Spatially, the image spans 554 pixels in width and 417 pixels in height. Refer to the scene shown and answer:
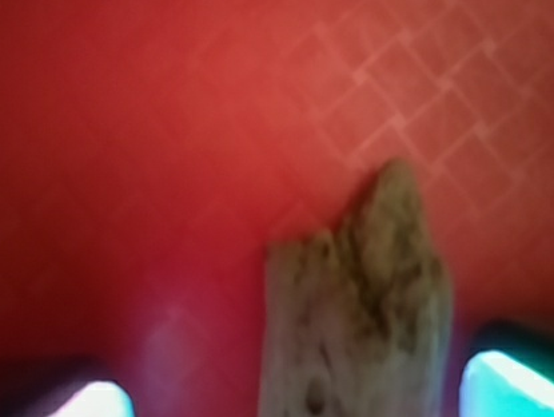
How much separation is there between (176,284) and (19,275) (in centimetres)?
2.5

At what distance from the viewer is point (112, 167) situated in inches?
2.59

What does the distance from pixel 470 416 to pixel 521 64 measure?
50mm

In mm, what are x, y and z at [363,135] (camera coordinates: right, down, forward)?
(12, -10, 62)

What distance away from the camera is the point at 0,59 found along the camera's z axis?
67 millimetres

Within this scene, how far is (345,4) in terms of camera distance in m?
0.06

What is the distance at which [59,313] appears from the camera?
0.221 ft

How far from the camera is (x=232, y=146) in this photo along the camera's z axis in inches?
2.52

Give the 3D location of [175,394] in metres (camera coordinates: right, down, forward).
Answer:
(-0.015, 0.028, 0.066)

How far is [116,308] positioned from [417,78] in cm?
5.5

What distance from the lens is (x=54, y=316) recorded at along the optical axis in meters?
0.07

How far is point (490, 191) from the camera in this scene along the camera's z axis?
0.06 m

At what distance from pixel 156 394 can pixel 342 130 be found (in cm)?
4.8

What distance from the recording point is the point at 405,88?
0.201ft
